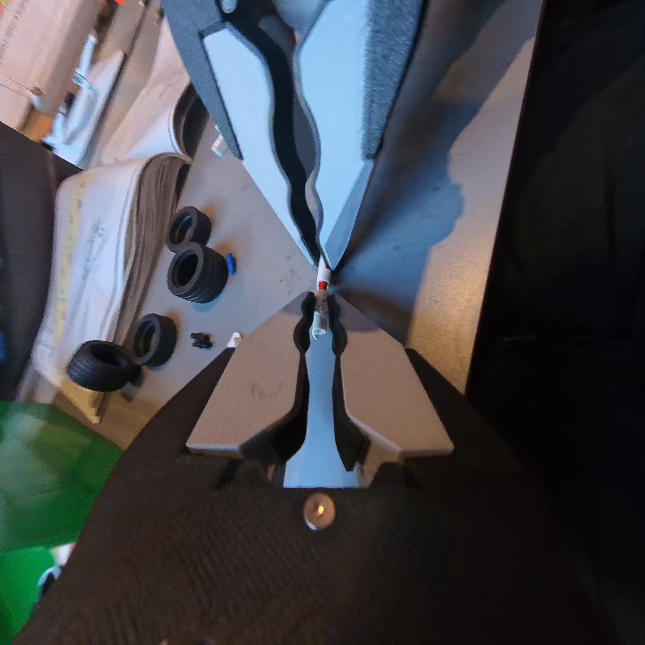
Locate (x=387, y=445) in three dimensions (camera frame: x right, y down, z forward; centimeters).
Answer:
(1.6, 3.0, 6.5)

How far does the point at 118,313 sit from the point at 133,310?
0.040 ft

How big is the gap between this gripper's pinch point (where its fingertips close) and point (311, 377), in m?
0.047

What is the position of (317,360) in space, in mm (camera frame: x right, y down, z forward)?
(-3, 22, 155)

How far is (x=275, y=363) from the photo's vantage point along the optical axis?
0.089 metres

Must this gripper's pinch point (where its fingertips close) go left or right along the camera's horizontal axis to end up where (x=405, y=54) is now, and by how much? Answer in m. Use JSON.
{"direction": "right", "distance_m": 0.025}

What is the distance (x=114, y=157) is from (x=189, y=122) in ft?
0.408

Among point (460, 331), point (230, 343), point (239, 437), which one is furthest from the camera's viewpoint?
point (230, 343)

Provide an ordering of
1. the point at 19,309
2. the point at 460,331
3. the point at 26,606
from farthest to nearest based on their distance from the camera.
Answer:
the point at 19,309, the point at 26,606, the point at 460,331

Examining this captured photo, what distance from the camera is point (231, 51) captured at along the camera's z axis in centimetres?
9.8

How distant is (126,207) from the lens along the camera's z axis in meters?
0.240

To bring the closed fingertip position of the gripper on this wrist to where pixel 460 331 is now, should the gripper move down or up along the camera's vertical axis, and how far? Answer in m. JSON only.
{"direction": "down", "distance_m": 0.019}

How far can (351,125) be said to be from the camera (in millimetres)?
98

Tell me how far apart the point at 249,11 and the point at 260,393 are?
0.430 ft

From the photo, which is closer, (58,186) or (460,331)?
(460,331)

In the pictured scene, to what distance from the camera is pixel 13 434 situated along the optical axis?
8.01 inches

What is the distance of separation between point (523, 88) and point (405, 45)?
0.099 m

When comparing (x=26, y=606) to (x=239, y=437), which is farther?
(x=26, y=606)

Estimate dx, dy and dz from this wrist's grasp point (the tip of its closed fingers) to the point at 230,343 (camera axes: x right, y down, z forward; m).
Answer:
(-0.063, 0.029, 0.034)

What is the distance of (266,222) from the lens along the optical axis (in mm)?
202

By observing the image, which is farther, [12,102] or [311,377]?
[12,102]

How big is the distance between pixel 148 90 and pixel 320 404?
18.59 inches

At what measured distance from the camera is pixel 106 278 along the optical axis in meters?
0.250

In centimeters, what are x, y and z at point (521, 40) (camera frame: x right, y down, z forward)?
(10.2, -14.4, 13.9)

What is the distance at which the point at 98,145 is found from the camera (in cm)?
43.2

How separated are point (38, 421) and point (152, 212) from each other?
21.3 cm

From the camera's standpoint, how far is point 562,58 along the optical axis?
203 millimetres
